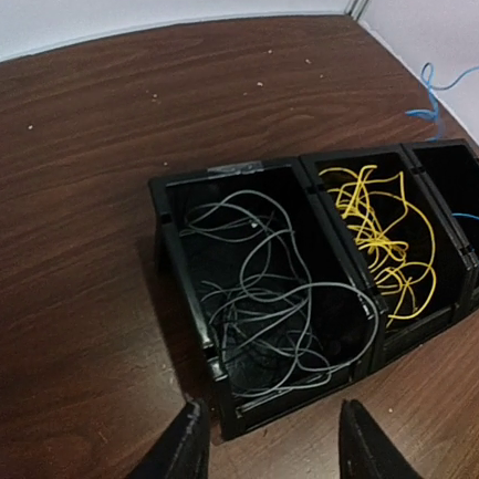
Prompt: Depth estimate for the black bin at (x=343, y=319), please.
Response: 26 centimetres

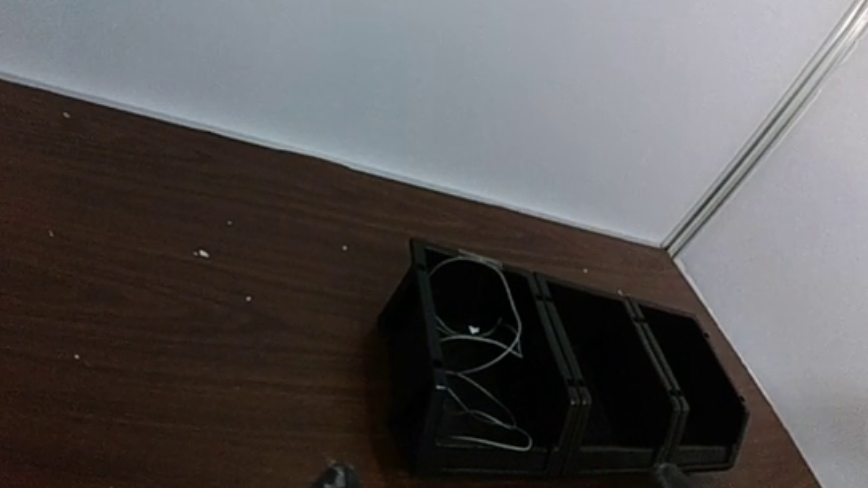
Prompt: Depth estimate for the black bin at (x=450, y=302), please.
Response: 47 centimetres

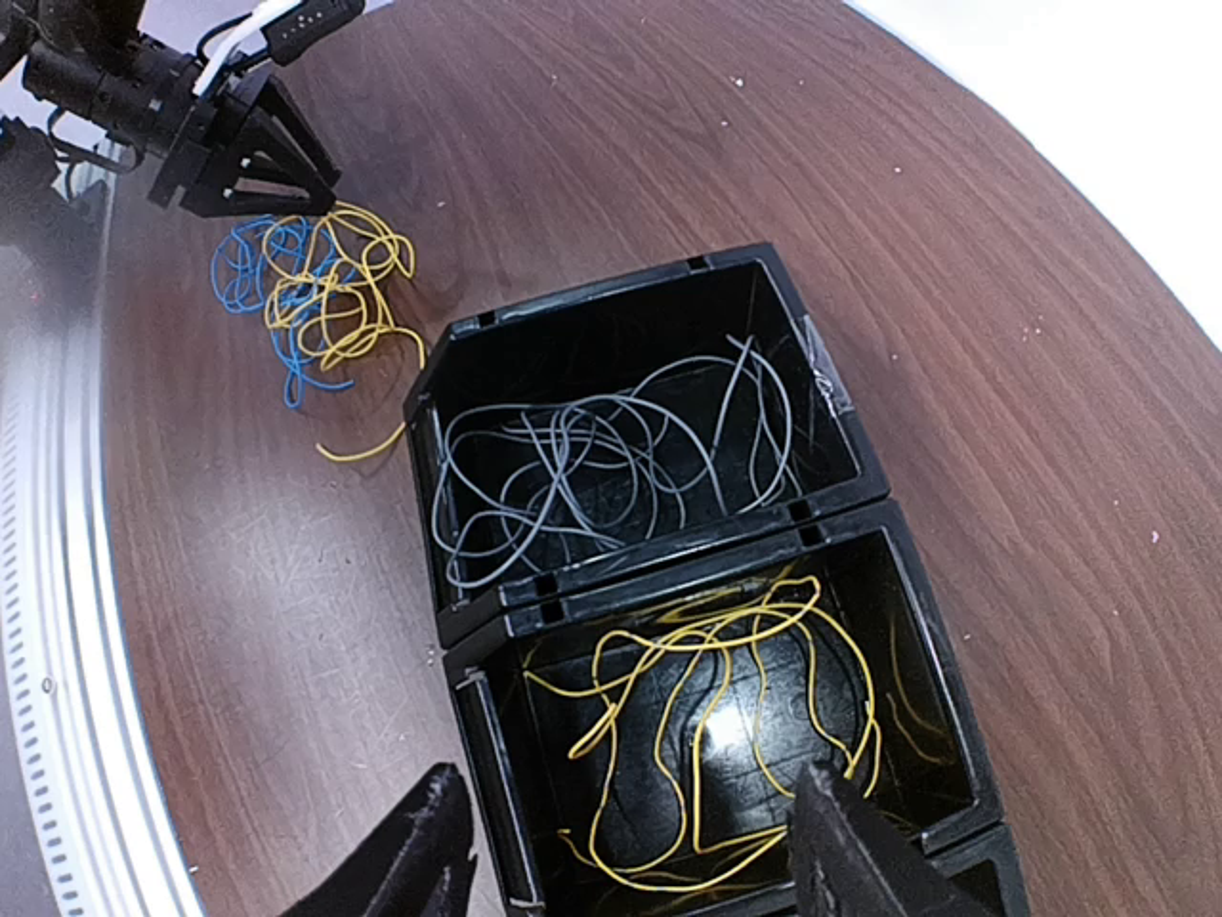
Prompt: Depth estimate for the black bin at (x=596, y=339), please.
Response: 28 centimetres

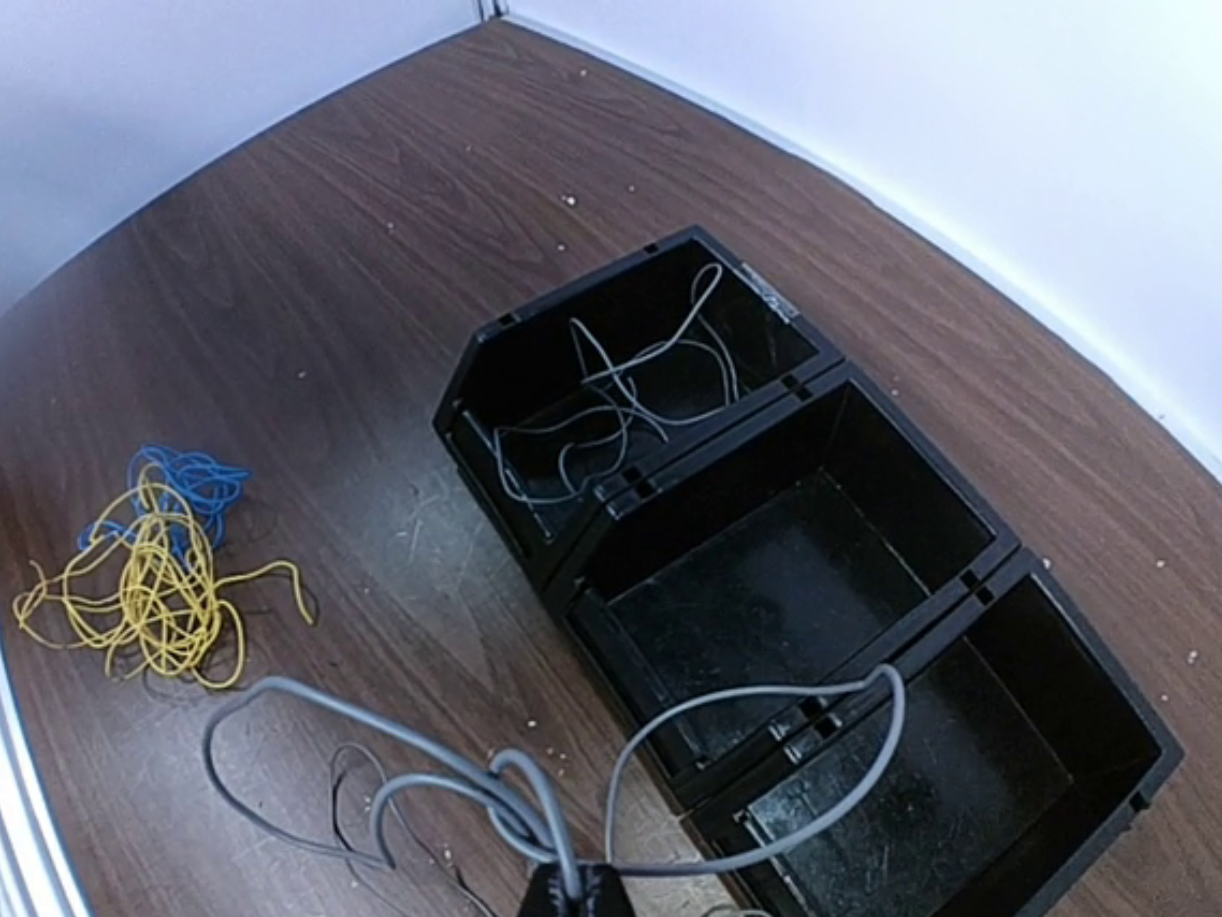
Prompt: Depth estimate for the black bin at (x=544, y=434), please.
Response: 42 centimetres

